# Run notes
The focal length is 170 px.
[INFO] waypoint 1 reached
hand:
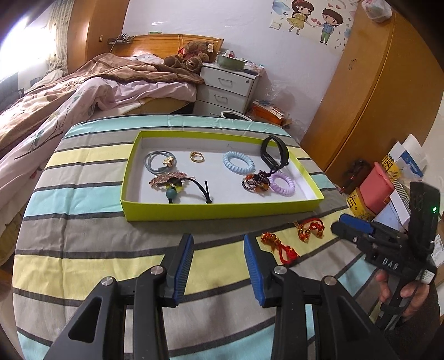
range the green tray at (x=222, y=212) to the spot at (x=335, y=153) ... 93.6 centimeters.
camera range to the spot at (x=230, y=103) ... 112.8 centimeters.
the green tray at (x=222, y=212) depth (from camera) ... 19.2 centimeters.
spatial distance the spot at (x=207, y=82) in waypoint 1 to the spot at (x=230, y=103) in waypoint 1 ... 24.0 centimeters.
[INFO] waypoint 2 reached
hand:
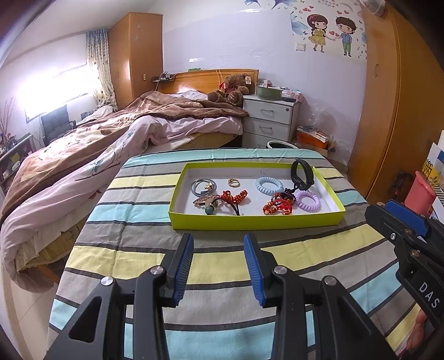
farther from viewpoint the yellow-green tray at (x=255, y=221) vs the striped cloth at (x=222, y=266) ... The yellow-green tray.
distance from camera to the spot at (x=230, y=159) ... 42.0 centimeters.
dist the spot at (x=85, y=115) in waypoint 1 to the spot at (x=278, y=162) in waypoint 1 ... 67.2 centimeters.
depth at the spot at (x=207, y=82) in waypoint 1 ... 104.6 centimeters.
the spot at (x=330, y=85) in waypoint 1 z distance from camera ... 104.9 centimeters.
